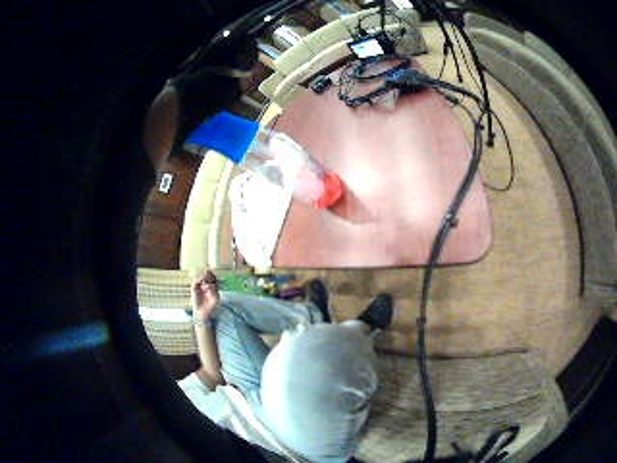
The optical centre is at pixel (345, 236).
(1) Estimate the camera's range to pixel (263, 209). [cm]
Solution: Approximately 33.1 cm.
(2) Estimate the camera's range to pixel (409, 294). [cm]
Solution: Approximately 67.7 cm.
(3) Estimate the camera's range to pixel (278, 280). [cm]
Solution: Approximately 102.7 cm.
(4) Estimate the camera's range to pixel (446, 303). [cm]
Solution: Approximately 58.8 cm.
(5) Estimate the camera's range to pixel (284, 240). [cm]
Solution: Approximately 31.1 cm.
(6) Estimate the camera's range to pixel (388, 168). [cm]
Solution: Approximately 19.8 cm.
